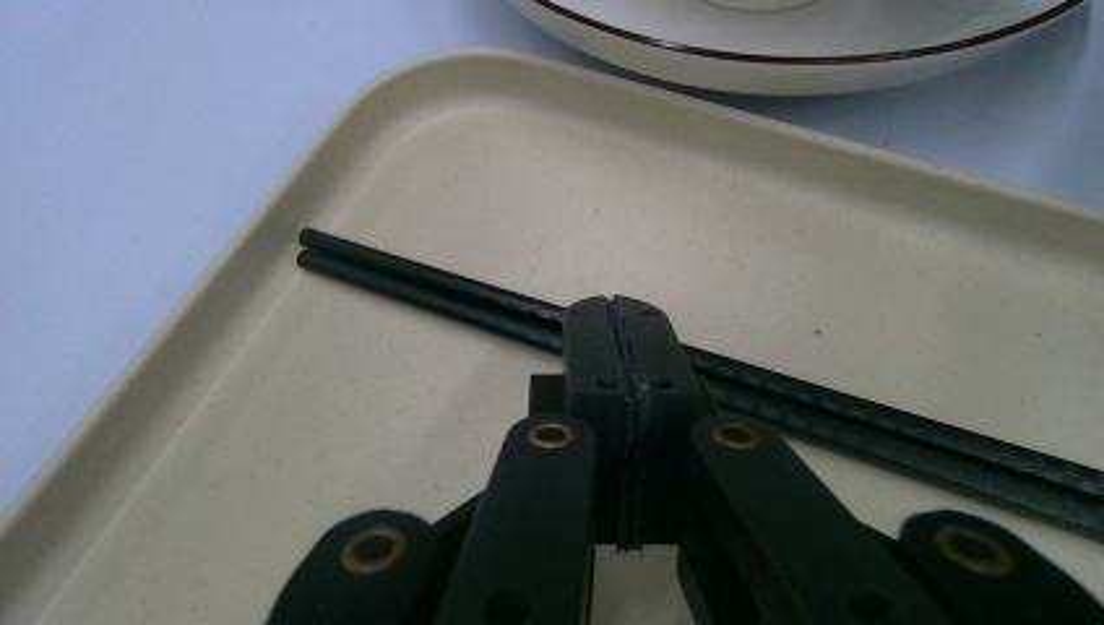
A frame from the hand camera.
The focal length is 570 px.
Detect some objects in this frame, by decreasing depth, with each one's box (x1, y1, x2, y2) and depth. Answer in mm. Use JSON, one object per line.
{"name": "beige tray", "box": [0, 52, 1104, 625], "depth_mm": 115}
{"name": "black chopstick", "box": [299, 229, 1104, 539], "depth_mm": 98}

